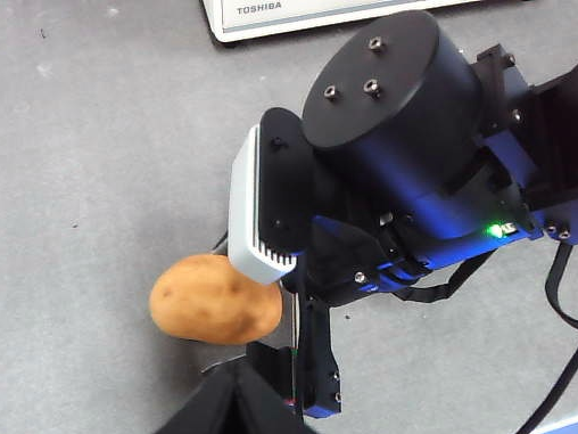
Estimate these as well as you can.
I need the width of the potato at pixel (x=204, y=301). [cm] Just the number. 5.5
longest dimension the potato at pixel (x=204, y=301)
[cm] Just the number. 8.2
